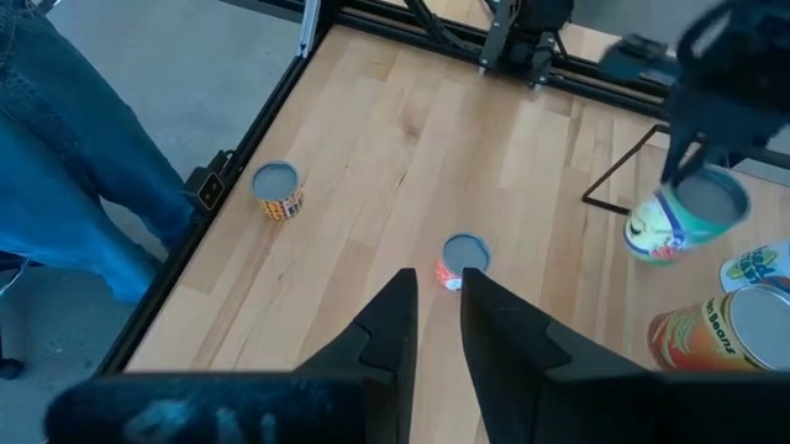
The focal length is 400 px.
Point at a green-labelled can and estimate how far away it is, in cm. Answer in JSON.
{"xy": [689, 211], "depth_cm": 33.2}
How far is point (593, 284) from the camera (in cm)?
56.8
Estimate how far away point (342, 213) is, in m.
0.591
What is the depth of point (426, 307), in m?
0.538
